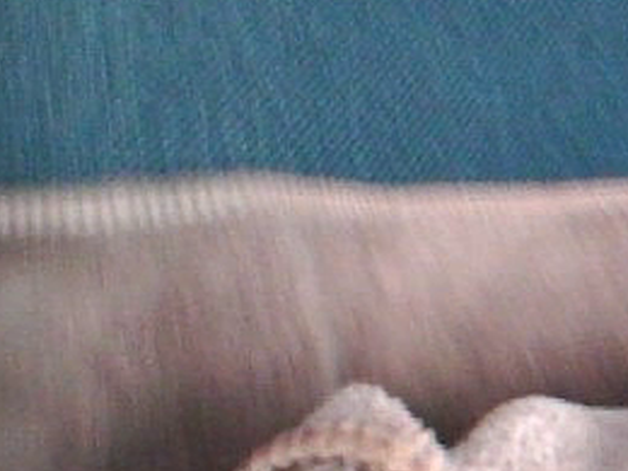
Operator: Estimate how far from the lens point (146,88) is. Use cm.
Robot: 20.9 centimeters.
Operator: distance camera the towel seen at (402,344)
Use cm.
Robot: 21.6 centimeters.
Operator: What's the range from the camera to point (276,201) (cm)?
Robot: 21.2 centimeters.
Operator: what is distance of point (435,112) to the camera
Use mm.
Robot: 236 millimeters.
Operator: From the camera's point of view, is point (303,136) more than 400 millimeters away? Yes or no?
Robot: No.
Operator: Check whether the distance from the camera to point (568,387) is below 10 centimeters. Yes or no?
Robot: No.
